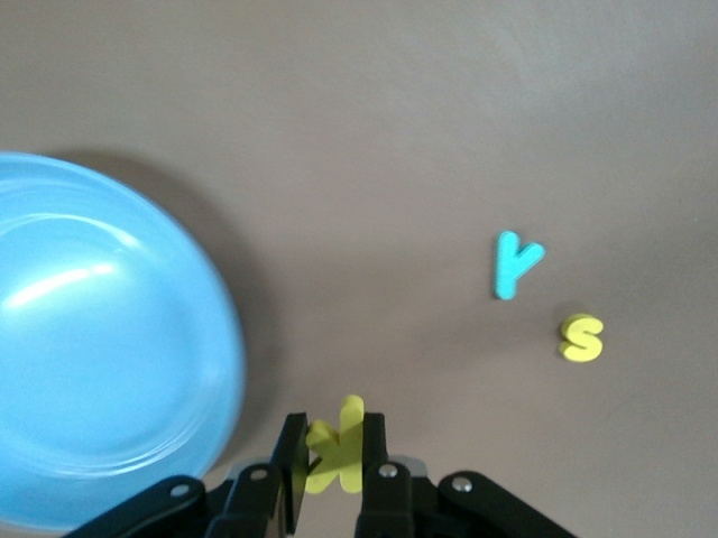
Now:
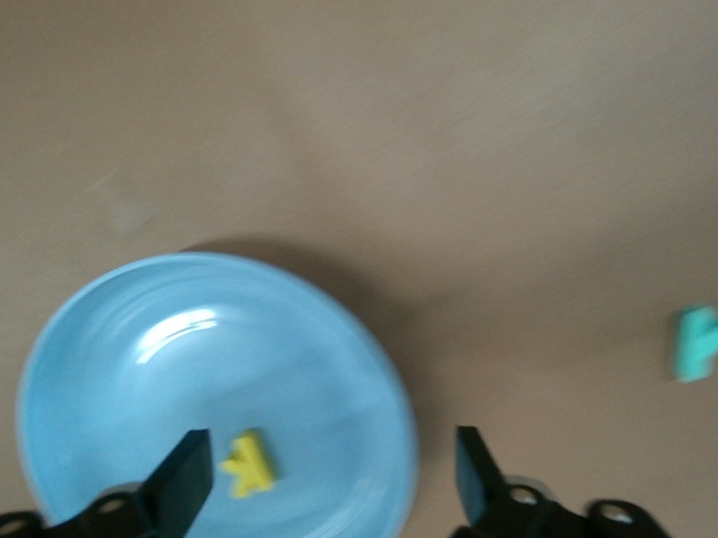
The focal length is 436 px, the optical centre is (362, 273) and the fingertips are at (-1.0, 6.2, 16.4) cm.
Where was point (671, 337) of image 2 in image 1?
[490, 259]
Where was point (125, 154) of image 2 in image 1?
out of view
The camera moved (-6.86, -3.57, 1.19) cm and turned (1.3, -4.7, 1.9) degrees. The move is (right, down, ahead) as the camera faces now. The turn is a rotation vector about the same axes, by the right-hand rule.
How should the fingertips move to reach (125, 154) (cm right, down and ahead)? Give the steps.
Match in image 1: out of view, so can't triangulate
Depth ≈ 21.3 cm
Right of the camera = (x − centre x) × depth / focal length = (125 − 362) × 21.3 / 436 = -11.6 cm
Down from the camera = (y − centre y) × depth / focal length = (154 − 273) × 21.3 / 436 = -5.8 cm
Offset = (right, down, depth) − fingertips = (-11.6, -5.8, 21.3) − (-1.0, 6.2, 16.4) = (-10.6, -12.0, 4.9) cm
Would the fingertips close on that exact spot? no
